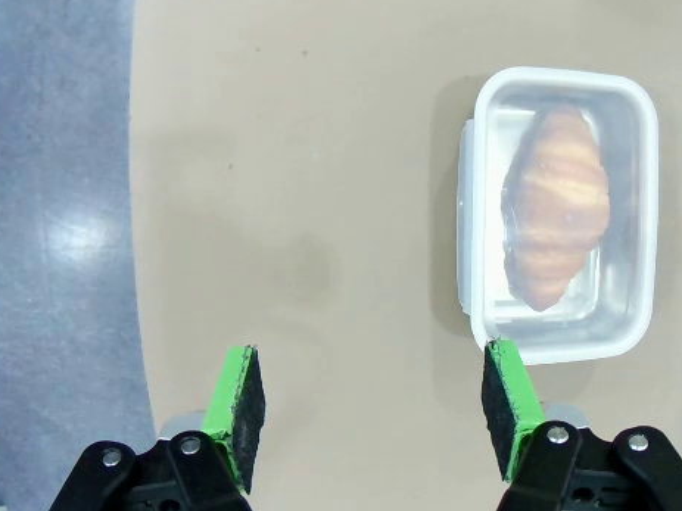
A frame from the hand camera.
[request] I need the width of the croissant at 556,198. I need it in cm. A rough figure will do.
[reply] roughly 8 cm
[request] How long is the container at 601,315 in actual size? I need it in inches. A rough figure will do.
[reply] 8 in.
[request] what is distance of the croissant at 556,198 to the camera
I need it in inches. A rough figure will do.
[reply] The depth is 15 in.
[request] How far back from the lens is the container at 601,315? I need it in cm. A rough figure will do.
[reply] 40 cm, roughly.
